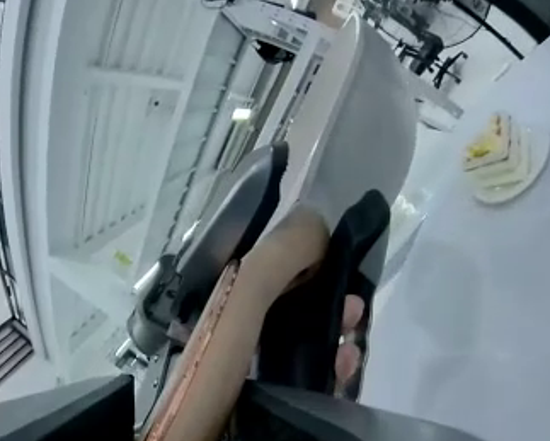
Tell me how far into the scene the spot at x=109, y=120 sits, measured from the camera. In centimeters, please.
Roughly 199.8cm.

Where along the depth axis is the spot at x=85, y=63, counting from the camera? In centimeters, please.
Roughly 130.3cm.

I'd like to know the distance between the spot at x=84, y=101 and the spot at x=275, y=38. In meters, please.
Roughly 1.414m.

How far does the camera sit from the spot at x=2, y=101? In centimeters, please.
Roughly 95.6cm.

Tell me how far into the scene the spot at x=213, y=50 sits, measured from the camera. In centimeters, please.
Roughly 120.7cm.

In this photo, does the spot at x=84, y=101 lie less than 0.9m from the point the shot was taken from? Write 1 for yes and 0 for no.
0

